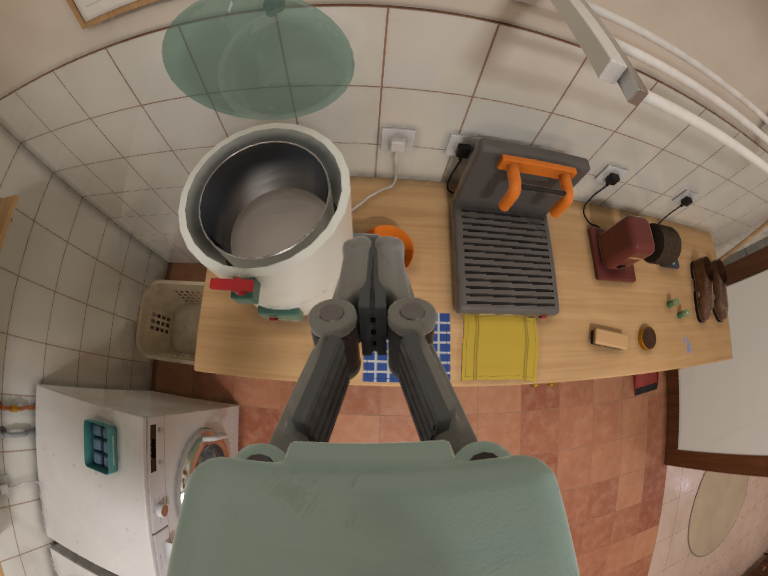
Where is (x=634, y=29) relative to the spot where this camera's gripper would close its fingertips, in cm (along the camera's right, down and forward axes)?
(37.4, -37.8, 16.1)

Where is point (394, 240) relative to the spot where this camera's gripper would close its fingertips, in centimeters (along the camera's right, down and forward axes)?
(0.8, -1.6, -0.1)

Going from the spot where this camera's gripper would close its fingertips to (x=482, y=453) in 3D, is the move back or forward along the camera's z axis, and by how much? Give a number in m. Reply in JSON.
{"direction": "back", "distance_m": 0.073}

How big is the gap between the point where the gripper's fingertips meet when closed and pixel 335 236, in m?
0.445

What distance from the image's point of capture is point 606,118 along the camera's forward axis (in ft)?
2.070

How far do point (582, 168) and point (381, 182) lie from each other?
562 mm

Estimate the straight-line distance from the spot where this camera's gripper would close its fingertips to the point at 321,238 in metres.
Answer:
0.423

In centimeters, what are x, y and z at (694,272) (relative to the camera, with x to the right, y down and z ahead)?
(124.2, -6.2, 95.4)

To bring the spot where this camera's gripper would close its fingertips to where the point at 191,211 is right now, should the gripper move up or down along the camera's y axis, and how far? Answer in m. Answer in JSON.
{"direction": "up", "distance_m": 0.144}

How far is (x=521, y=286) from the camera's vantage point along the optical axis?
2.792 ft

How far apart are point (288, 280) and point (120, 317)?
1317 mm

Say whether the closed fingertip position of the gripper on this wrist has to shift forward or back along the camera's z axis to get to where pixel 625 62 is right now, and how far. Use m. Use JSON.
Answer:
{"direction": "forward", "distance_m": 0.100}

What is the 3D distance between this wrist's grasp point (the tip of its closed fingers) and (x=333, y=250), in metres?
0.478

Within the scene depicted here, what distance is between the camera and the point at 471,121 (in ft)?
2.374

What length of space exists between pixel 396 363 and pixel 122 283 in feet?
5.689

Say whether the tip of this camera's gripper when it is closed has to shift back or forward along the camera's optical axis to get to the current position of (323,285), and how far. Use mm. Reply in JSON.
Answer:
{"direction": "forward", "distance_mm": 566}

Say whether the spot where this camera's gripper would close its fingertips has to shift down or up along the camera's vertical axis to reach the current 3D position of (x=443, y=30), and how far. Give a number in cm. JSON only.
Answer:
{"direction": "up", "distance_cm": 46.5}

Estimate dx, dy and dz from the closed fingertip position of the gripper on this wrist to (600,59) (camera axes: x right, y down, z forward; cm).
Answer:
(22.9, -23.4, 10.9)

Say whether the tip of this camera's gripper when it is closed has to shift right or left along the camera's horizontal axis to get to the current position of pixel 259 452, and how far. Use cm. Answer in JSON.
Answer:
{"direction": "left", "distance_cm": 2.3}

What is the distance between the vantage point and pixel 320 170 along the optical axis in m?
0.631
